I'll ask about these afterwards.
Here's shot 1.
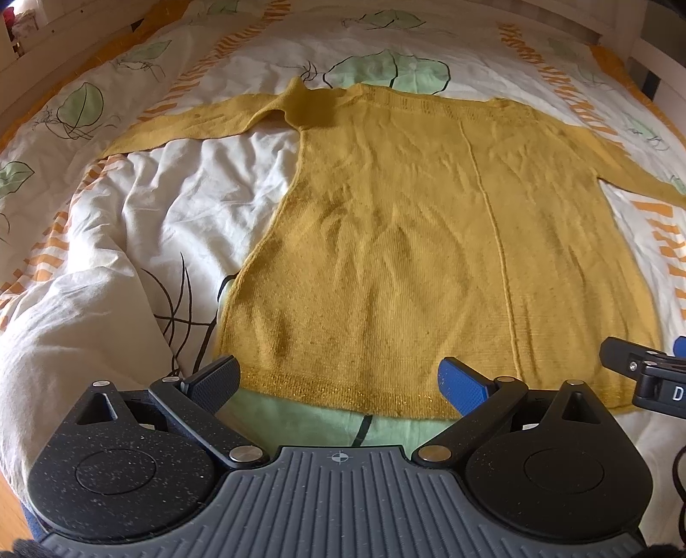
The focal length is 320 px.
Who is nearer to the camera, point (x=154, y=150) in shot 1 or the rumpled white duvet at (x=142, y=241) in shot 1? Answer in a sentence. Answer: Of the rumpled white duvet at (x=142, y=241) in shot 1 and point (x=154, y=150) in shot 1, the one nearer the lens is the rumpled white duvet at (x=142, y=241) in shot 1.
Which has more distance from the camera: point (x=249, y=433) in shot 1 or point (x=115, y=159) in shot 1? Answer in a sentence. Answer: Between point (x=115, y=159) in shot 1 and point (x=249, y=433) in shot 1, the object deeper in the scene is point (x=115, y=159) in shot 1.
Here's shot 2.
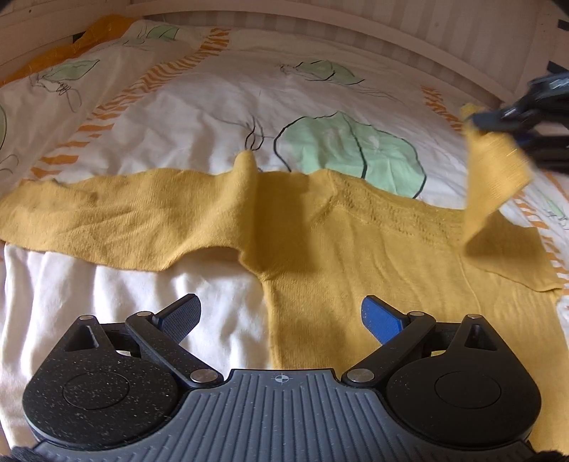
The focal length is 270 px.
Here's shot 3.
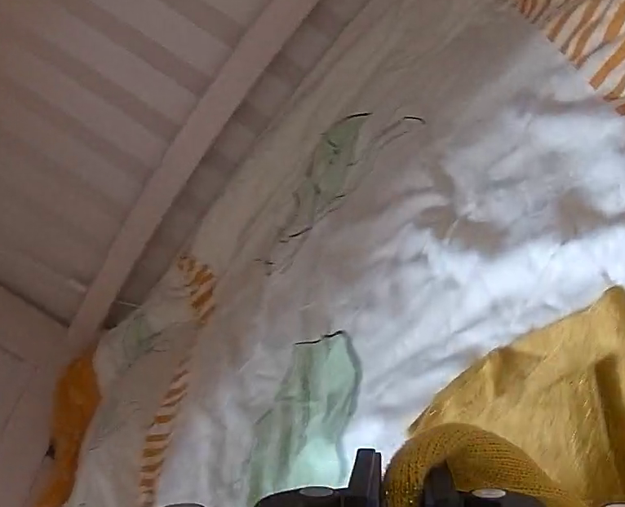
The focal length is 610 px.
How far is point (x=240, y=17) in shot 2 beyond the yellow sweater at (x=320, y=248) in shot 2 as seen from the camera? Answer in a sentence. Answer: The difference in camera distance, point (x=240, y=17) in shot 2 minus the yellow sweater at (x=320, y=248) in shot 2, is 53.5 cm.
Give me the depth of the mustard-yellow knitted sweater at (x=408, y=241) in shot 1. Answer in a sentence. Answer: The picture puts the mustard-yellow knitted sweater at (x=408, y=241) in shot 1 at a depth of 25.5 cm.
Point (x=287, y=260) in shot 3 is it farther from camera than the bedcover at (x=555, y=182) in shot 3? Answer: yes
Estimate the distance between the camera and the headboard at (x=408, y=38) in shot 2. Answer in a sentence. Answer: From the lens, the headboard at (x=408, y=38) in shot 2 is about 72.6 cm away.
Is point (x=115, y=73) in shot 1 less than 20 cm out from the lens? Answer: no
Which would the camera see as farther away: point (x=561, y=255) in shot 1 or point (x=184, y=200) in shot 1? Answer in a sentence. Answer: For point (x=561, y=255) in shot 1 versus point (x=184, y=200) in shot 1, the deeper object is point (x=184, y=200) in shot 1.
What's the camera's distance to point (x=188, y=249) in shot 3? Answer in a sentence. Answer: From where the picture was taken, point (x=188, y=249) in shot 3 is about 124.0 cm away.
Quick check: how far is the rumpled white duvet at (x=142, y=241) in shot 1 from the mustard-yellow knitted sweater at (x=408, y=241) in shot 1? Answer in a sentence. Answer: The vector from the rumpled white duvet at (x=142, y=241) in shot 1 to the mustard-yellow knitted sweater at (x=408, y=241) in shot 1 has a length of 24.0 cm.
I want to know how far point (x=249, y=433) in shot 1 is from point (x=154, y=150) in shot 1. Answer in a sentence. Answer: The estimated distance from point (x=154, y=150) in shot 1 to point (x=249, y=433) in shot 1 is 39.7 cm.
